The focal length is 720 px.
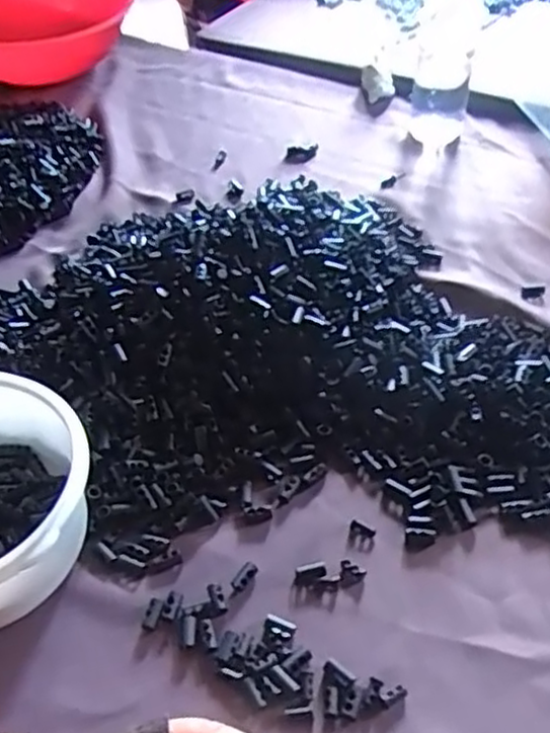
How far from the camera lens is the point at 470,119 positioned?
805mm

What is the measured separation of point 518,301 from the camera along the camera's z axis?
0.613 m

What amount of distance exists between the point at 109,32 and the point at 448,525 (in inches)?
27.28

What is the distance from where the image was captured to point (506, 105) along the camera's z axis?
2.679 feet

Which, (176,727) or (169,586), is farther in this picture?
(169,586)

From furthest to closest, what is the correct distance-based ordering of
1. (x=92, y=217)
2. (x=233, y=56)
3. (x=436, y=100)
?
(x=233, y=56), (x=436, y=100), (x=92, y=217)

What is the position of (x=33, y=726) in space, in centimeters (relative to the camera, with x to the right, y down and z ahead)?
(-13.1, 19.5, 37.6)

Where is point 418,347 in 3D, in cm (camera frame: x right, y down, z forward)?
(10.6, -1.3, 54.6)

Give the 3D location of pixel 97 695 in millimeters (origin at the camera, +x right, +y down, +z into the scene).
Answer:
(-99, 183, 389)

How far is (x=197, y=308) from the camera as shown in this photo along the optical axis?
1.721 feet

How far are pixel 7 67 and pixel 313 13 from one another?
0.411 m

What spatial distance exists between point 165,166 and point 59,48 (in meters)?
0.212

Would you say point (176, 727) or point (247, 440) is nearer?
point (176, 727)

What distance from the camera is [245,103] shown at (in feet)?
2.851

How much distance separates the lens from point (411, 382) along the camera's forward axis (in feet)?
1.723

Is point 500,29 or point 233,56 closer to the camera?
point 500,29

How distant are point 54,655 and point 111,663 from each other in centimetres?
3.5

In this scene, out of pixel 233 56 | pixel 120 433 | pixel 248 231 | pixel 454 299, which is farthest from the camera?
pixel 233 56

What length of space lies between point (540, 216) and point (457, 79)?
0.613 ft

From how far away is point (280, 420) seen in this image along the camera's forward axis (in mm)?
510

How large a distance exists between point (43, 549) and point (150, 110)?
619 mm

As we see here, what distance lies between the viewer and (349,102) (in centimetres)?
85.4

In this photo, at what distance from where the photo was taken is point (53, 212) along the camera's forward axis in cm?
70.3
